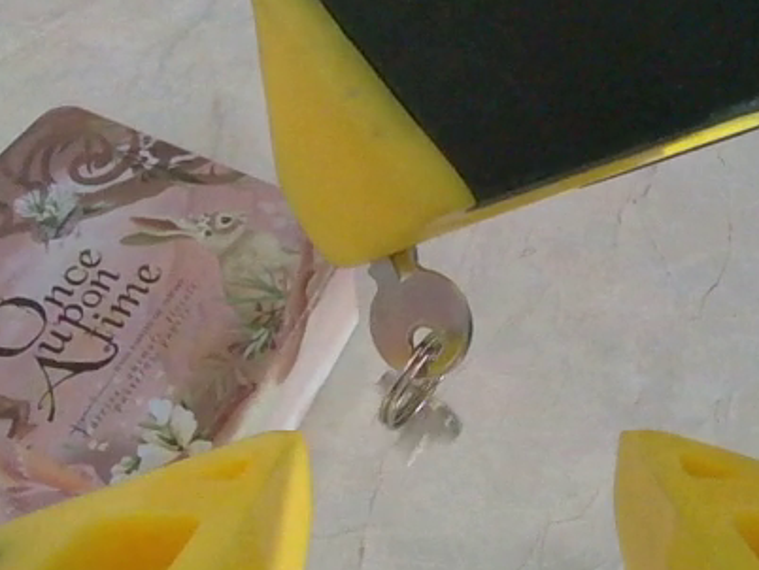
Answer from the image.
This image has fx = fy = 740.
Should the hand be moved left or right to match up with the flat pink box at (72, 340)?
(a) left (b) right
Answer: (a) left
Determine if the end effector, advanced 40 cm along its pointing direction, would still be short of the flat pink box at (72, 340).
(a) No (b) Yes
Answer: (a) No
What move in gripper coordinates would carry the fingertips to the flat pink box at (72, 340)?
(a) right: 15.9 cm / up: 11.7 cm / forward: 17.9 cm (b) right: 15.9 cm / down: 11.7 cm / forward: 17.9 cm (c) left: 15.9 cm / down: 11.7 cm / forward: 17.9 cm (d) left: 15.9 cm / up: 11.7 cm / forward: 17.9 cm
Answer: (c) left: 15.9 cm / down: 11.7 cm / forward: 17.9 cm
